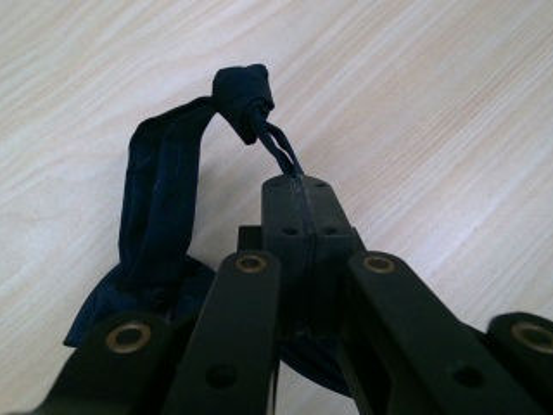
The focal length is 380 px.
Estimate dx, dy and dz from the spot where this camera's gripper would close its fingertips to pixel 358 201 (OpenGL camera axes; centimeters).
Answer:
(3.1, 0.5, -6.3)

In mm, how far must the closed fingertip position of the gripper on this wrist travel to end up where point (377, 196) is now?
76

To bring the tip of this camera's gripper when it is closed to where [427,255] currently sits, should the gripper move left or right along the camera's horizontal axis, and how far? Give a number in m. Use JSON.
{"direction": "right", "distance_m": 0.062}

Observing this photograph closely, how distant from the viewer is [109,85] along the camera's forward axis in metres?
0.174

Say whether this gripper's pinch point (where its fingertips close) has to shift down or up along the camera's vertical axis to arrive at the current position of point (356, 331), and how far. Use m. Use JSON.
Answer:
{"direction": "down", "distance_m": 0.024}

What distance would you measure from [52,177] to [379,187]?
0.489ft

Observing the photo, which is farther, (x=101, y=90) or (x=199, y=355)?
(x=101, y=90)

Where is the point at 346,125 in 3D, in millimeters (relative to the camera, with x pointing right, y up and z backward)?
(33, 39, -181)

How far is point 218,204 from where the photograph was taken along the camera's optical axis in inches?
6.67

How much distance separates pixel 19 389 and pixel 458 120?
23.1cm

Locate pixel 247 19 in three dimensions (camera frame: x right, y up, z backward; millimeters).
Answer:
(-14, 94, -186)

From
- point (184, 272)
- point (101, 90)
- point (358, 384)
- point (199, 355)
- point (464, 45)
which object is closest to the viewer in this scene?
point (199, 355)

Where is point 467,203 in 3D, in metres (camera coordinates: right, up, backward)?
(0.091, 0.002, -0.180)

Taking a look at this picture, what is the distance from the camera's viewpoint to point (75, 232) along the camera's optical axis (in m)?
0.162

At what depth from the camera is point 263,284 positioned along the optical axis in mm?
71

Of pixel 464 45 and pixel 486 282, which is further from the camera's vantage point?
pixel 464 45

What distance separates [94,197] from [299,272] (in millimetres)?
117

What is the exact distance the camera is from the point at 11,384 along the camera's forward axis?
0.490ft

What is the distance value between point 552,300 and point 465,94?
10.6 centimetres

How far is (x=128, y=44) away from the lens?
0.179 m

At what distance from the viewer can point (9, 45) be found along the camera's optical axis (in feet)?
0.569

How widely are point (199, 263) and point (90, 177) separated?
2.50 inches

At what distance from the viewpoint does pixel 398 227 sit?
175mm

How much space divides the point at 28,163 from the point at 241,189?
96 millimetres

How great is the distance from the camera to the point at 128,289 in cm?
14.7

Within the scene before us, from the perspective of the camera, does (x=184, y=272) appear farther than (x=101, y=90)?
No

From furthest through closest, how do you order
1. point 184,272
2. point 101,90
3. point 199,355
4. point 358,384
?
point 101,90 > point 184,272 > point 358,384 > point 199,355
